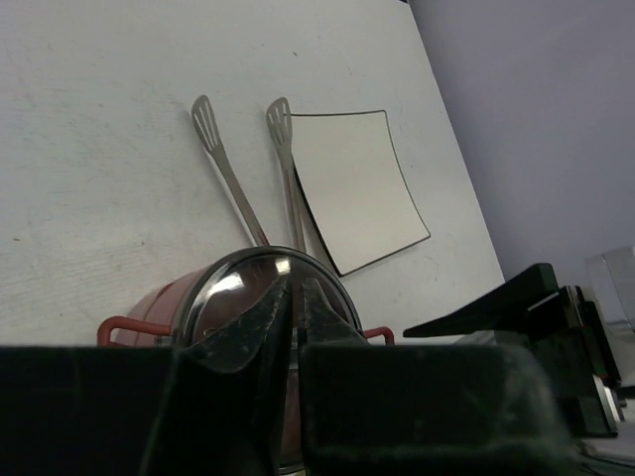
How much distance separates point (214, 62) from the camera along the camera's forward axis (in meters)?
0.46

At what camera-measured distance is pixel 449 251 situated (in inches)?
26.86

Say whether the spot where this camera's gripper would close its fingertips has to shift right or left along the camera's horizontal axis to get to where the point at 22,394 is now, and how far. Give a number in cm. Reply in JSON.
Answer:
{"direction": "left", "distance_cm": 1.8}

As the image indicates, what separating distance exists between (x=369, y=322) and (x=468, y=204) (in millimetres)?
384

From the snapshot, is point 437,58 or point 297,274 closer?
point 297,274

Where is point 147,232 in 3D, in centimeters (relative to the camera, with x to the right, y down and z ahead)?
(-15.4, -0.9, 36.6)

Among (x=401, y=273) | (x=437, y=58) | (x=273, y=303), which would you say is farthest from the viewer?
(x=437, y=58)

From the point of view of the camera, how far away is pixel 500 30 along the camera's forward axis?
2.441 feet

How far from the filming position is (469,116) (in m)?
0.82

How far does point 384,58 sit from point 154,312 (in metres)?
0.63

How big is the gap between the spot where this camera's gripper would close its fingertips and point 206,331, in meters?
0.10

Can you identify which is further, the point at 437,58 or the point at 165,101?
the point at 437,58

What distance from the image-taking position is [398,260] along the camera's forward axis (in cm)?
58.9

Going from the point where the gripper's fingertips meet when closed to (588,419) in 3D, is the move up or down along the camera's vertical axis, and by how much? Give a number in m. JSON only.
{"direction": "down", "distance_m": 0.080}

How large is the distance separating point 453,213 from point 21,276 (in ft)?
2.14

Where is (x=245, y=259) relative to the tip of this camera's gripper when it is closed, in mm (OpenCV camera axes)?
(-36, -6, 100)

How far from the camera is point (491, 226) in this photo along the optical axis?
825mm

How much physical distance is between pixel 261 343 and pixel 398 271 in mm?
519

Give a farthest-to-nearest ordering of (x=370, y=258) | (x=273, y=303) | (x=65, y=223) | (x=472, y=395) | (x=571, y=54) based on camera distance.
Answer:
(x=571, y=54) > (x=370, y=258) > (x=65, y=223) > (x=273, y=303) > (x=472, y=395)

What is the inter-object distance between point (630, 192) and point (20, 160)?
850 millimetres

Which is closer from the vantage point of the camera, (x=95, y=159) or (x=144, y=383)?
(x=144, y=383)

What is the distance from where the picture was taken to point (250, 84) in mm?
489

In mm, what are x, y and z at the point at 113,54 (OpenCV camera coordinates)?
(-198, -189, 387)

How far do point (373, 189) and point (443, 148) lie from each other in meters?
0.27

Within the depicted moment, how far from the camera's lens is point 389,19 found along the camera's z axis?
749 mm

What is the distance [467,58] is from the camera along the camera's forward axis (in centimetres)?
79.6

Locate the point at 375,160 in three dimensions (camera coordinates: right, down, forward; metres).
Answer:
(0.099, -0.124, 0.590)
